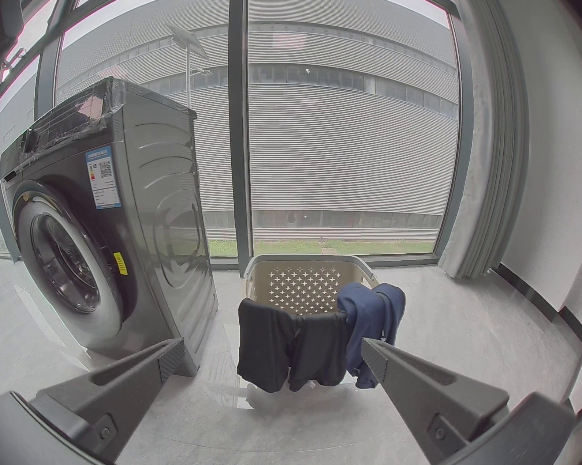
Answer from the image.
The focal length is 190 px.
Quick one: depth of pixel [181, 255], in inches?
Depth: 18.8 inches.
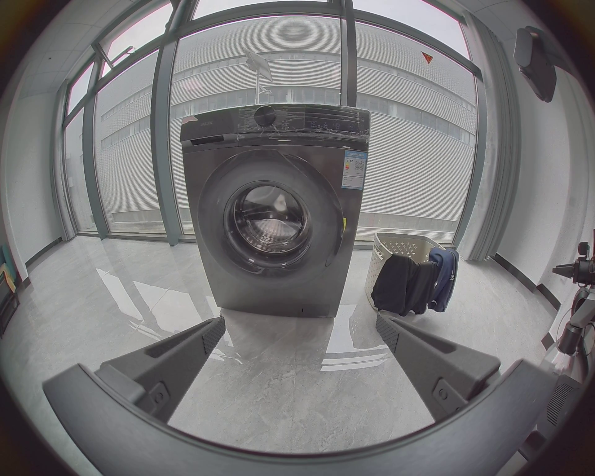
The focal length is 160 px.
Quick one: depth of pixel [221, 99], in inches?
Depth: 35.6 inches.
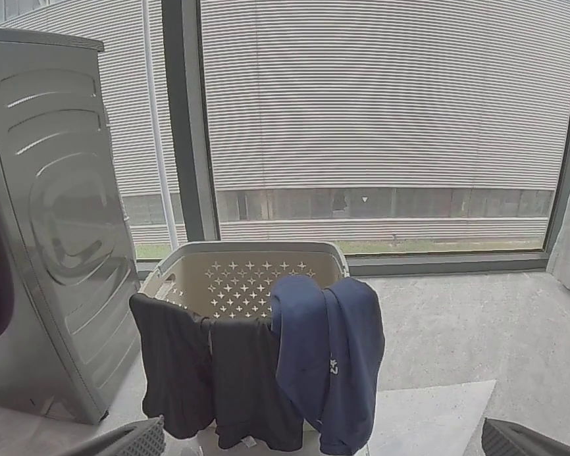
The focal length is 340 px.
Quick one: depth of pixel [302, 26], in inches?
Depth: 41.5 inches.
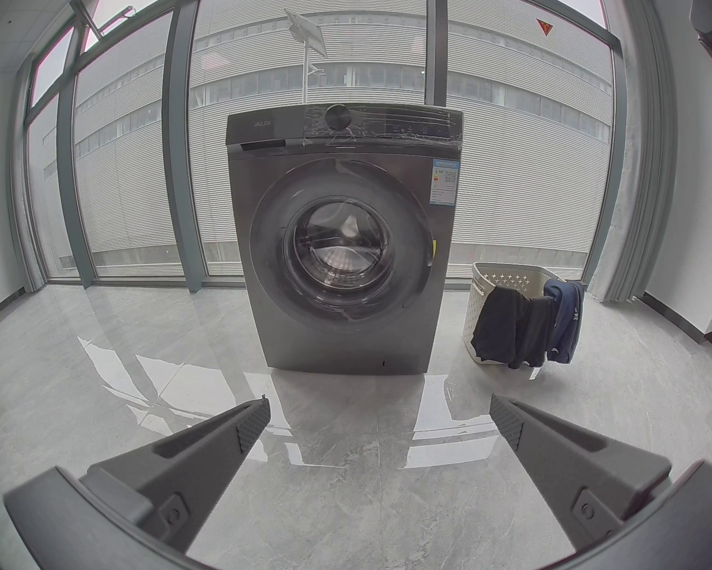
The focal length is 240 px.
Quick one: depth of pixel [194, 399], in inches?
Depth: 27.3 inches.
